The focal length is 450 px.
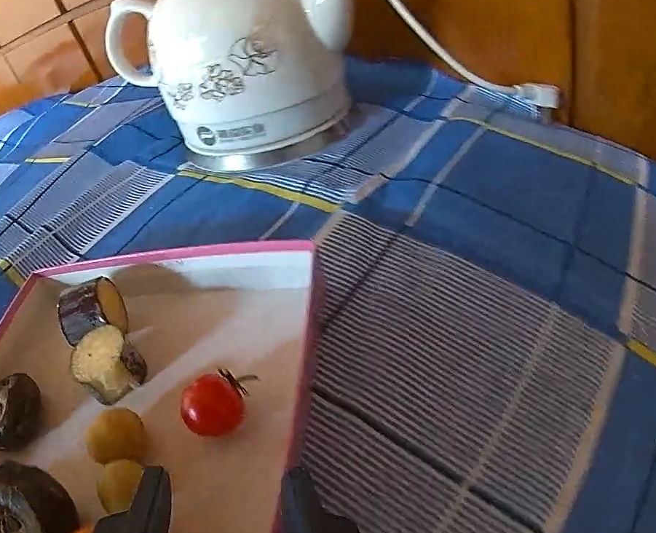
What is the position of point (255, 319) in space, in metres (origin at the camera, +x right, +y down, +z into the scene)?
(-0.035, 0.026, 0.217)

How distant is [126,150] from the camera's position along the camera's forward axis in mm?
403

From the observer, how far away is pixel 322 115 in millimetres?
332

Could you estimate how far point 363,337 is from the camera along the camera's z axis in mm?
205

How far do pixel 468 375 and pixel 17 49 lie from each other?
107.6cm

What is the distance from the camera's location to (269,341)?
207 mm

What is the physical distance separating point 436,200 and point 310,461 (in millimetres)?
174

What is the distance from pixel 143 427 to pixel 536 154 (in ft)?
1.03

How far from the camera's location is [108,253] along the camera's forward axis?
29.1cm

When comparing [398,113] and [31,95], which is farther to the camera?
[31,95]

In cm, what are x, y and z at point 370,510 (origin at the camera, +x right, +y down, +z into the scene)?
(1.9, 8.8, 14.8)

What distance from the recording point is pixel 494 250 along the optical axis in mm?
236

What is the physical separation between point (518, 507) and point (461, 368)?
66 millimetres

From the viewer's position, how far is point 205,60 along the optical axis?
0.28 meters

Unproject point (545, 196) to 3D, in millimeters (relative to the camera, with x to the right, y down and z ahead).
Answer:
(144, -51, 268)

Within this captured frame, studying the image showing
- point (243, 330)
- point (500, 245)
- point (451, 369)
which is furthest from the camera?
point (500, 245)

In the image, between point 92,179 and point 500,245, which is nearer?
point 500,245

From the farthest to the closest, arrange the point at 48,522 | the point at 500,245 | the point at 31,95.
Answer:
1. the point at 31,95
2. the point at 500,245
3. the point at 48,522

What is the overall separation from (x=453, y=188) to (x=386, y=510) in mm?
197

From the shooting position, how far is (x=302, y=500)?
0.09 metres

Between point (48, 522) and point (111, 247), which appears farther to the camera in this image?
point (111, 247)

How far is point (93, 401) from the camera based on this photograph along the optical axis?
0.637 ft

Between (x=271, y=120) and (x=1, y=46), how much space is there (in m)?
0.95
